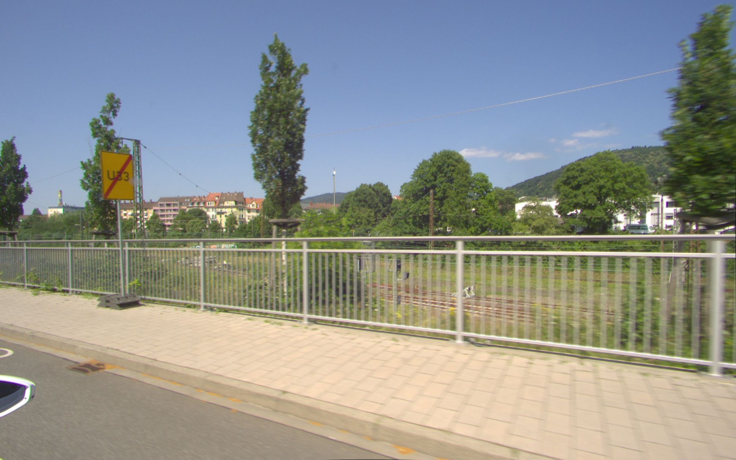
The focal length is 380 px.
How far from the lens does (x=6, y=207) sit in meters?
14.7

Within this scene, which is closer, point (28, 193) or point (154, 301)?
point (154, 301)

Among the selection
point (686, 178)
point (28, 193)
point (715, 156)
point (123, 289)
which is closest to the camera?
point (715, 156)

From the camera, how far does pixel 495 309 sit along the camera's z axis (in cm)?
3989

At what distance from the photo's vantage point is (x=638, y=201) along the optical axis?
65643 mm

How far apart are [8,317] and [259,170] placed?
515 centimetres

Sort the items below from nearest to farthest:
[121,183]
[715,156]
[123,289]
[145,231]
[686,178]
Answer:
[715,156]
[686,178]
[121,183]
[123,289]
[145,231]

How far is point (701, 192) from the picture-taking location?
4452 millimetres

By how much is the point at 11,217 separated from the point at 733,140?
21.3 m

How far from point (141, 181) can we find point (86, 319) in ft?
9.07

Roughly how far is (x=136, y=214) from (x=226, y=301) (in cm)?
2964

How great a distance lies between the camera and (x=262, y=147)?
25.4 ft

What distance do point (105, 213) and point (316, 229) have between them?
8.11 metres

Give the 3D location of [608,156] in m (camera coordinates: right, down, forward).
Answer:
(44.58, -14.42, 69.97)

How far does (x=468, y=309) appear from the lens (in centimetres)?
3981

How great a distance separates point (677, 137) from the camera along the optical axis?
4481 millimetres

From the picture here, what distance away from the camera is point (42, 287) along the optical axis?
1065cm

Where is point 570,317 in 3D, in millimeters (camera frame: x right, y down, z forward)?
(19371, 7430, 36124)

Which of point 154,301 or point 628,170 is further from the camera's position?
point 628,170

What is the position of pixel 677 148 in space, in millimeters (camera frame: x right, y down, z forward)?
(3716, -1020, 4532)

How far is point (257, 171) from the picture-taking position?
8.00 m

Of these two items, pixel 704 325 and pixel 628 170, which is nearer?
pixel 704 325

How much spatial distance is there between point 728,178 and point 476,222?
77.7 meters
